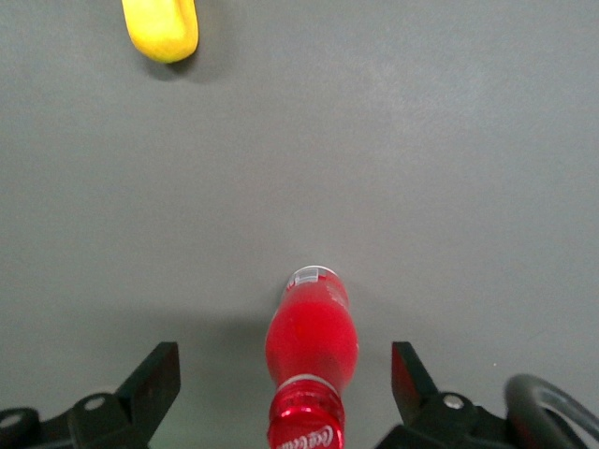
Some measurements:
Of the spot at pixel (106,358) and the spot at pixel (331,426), the spot at pixel (331,426) is higher.
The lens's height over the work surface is 302 millimeters.
